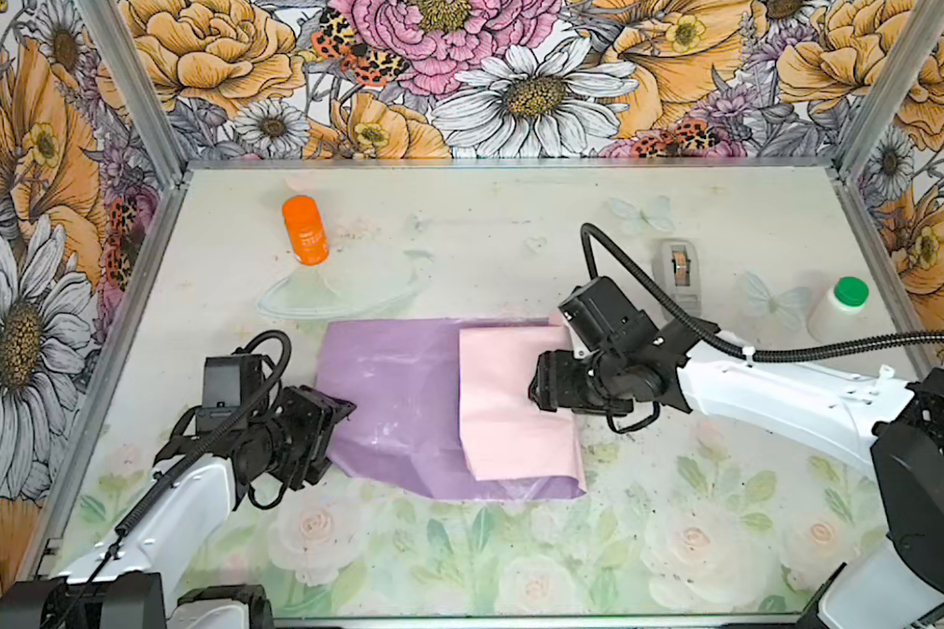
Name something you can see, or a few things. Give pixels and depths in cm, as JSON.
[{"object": "white bottle green cap", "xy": [851, 293], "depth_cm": 94.3}]
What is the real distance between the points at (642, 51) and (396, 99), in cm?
40.9
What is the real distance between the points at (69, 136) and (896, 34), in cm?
123.0
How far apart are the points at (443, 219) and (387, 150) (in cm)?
19.9
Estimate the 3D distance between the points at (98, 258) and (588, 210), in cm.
76.3
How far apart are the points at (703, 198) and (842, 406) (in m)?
0.74
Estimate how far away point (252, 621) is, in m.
0.67
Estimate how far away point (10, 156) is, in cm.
85.5
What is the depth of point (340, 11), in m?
1.06
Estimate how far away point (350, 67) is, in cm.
114.2
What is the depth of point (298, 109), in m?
1.22
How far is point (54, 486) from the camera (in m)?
0.93
